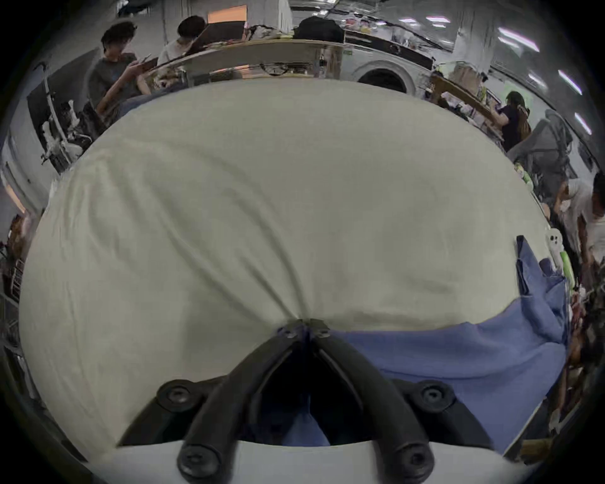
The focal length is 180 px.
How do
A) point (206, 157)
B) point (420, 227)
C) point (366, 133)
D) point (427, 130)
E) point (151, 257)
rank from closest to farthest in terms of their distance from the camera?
point (151, 257), point (420, 227), point (206, 157), point (366, 133), point (427, 130)

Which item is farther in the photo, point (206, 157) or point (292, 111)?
point (292, 111)

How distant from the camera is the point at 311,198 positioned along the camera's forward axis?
5.55 inches

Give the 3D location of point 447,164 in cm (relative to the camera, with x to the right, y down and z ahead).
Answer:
(23.0, -12.6, 20.8)

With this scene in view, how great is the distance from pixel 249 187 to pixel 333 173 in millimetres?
79

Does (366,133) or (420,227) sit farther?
(366,133)

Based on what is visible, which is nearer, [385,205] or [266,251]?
[266,251]

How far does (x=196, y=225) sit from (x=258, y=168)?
7.8 centimetres

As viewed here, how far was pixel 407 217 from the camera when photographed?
0.458 feet

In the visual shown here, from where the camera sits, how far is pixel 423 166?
188 millimetres

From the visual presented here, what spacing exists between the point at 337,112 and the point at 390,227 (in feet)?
0.797

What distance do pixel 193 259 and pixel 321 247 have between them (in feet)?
0.298

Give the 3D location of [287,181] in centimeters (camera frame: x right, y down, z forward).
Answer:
(-1.3, -5.4, 15.0)

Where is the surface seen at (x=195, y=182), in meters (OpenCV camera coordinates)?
(-0.102, -0.057, 0.144)

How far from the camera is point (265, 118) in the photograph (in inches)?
8.72

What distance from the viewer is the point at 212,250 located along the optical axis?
0.377 feet

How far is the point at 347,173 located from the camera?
6.35 inches

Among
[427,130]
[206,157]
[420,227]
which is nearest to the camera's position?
[420,227]

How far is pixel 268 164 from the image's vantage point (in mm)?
160

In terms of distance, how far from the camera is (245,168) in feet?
0.510

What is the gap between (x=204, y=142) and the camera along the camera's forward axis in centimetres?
18.3

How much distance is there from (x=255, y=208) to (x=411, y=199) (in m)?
0.144

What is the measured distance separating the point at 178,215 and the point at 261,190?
0.243 ft
